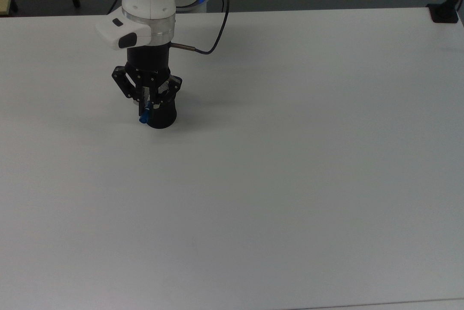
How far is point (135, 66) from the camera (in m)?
0.678
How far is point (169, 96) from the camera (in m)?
0.742
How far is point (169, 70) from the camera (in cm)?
72.2
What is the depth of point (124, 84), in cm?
73.3
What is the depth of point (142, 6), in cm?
59.1
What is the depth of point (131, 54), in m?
0.669
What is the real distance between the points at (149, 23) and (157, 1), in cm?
3.7
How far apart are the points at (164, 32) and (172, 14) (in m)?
0.030
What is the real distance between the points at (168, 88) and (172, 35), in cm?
11.4
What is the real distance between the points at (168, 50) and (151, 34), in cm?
6.7
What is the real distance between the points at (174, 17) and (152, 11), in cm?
4.8
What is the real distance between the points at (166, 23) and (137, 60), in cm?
8.6
